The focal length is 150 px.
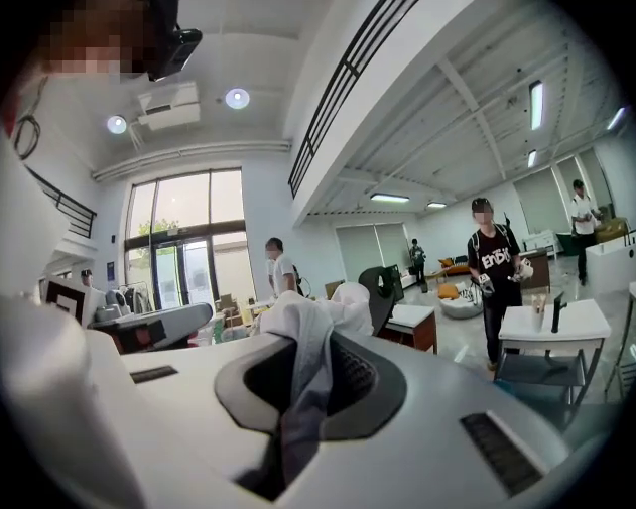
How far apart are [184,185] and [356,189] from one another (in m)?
4.50

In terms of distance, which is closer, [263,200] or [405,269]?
[263,200]

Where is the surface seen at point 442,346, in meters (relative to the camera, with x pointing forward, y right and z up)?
(1.467, 1.633, -1.208)

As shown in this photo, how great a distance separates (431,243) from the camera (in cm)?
469.4

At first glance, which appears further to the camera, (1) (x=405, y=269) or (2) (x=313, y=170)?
(1) (x=405, y=269)

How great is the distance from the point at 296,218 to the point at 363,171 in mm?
1737

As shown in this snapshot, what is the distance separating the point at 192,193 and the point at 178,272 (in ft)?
6.97

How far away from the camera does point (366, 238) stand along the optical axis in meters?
4.65

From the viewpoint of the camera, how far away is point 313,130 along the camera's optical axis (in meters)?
2.22

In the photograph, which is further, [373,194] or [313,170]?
[373,194]

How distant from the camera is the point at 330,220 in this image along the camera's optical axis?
13.801 ft

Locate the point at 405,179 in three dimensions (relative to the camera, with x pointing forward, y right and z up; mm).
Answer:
(2760, 1865, 1585)

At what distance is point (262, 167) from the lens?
3.69 m

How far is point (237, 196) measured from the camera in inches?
142.23

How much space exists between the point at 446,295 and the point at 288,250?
3556mm

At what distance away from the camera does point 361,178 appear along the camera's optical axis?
2.33 m

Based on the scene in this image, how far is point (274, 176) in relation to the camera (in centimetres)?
377.3
